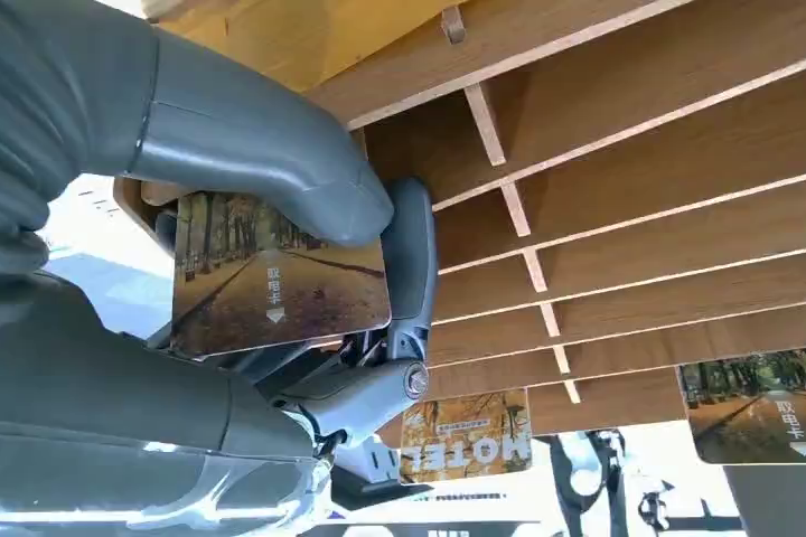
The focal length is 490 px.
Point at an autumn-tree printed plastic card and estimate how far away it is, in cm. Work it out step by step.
Pixel: (467, 433)
Edge pixels: (401, 444), (530, 429)
Size in the image = √((530 − 401)² + (444 − 429)²) = 130 px
Real size ≈ 5.5 cm
Depth = focal length × real size / size in the image = 490 × 5.5 / 130 = 20.7 cm
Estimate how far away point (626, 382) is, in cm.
21.2
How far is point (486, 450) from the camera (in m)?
0.189
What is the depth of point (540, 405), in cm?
22.4
